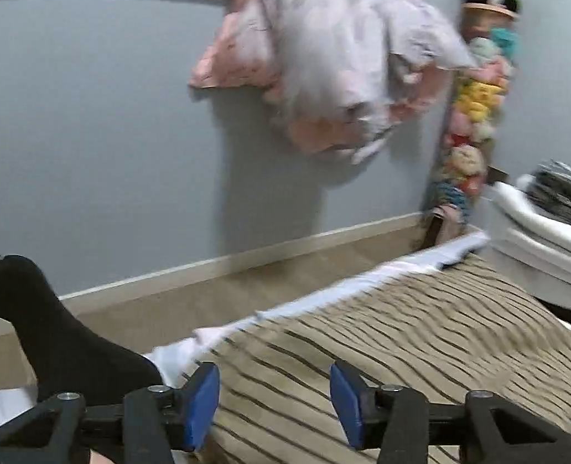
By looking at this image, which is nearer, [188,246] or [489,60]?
[188,246]

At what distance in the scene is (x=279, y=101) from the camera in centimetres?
108.6

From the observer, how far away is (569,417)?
0.22 m

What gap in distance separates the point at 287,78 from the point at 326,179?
598 mm

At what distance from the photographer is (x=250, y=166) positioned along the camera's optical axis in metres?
1.30

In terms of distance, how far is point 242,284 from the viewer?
4.548ft

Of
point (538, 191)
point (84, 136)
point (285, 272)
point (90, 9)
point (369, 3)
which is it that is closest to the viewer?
point (538, 191)

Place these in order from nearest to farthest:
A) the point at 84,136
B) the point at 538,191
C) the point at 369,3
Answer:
the point at 538,191
the point at 84,136
the point at 369,3

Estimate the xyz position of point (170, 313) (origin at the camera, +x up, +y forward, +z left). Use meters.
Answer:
(-0.239, 1.189, 0.346)

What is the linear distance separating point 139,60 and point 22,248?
0.57 meters

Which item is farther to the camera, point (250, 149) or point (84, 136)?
point (250, 149)

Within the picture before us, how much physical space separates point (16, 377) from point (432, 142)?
1929mm

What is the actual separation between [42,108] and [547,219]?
100.7cm

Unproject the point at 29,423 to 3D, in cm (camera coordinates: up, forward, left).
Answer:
(-4.2, 7.3, 5.8)

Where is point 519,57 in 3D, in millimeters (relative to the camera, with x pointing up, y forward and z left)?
(878, 1659, -1134)

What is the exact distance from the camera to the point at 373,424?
9.5cm

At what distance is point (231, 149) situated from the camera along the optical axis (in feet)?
4.03

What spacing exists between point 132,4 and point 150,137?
1.201 ft

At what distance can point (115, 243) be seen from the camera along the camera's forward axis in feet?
3.65

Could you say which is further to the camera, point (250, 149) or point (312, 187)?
point (312, 187)

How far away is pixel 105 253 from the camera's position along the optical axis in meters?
1.11

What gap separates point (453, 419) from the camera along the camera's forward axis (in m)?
0.09

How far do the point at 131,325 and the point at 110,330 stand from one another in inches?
2.59
